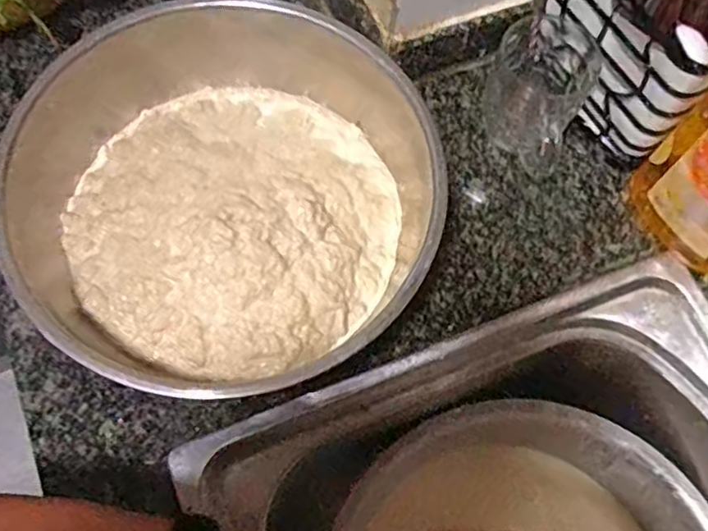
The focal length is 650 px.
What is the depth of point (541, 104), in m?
0.482
